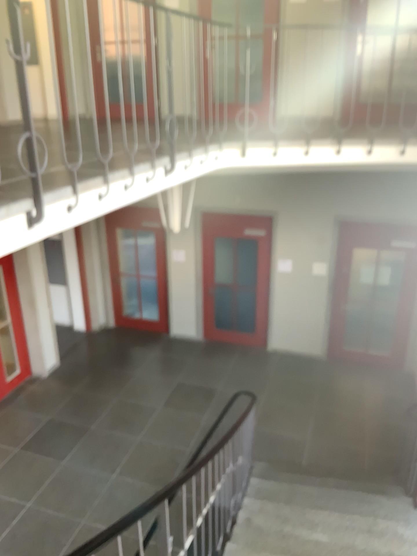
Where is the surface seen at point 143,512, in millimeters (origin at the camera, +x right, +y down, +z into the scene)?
(-274, 979, 1959)

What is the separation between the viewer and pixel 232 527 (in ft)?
11.8

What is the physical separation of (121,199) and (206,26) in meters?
1.59

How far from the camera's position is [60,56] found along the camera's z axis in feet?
6.82

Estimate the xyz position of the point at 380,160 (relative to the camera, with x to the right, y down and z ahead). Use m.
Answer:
(1.58, -1.07, 4.36)

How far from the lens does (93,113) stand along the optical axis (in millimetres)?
2377

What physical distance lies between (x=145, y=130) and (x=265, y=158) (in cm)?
150

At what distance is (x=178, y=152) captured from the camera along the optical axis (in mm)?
3688

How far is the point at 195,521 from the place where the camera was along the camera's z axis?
2.45 metres

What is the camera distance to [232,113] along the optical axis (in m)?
3.99

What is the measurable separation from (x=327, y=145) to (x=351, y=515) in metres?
3.25

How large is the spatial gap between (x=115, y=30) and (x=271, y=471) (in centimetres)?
432

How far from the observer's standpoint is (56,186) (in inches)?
92.8

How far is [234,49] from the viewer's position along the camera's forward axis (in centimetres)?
383

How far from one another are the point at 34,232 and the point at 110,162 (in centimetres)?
91

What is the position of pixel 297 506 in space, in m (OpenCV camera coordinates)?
(0.77, 2.02, 4.15)

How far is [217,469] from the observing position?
301 cm
